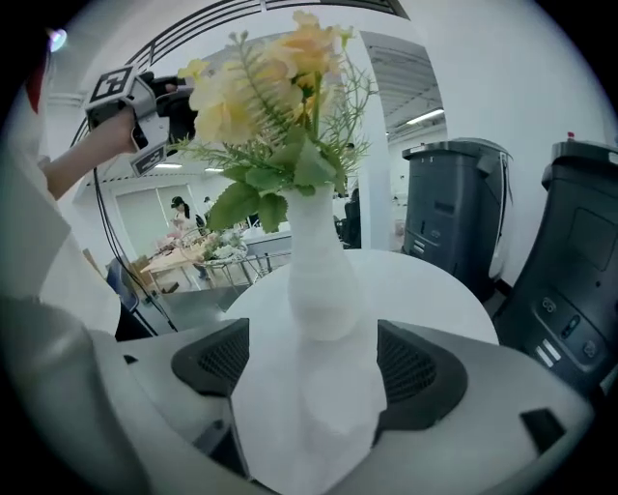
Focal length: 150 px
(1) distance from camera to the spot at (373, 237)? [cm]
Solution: 132.7 centimetres
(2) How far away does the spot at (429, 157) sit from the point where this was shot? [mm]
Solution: 581 millimetres
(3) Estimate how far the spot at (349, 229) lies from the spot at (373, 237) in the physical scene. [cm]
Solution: 43.1 centimetres
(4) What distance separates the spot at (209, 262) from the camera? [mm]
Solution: 1004 millimetres
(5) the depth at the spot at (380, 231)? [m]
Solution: 1.304 metres
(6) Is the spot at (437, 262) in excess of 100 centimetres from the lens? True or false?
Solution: false
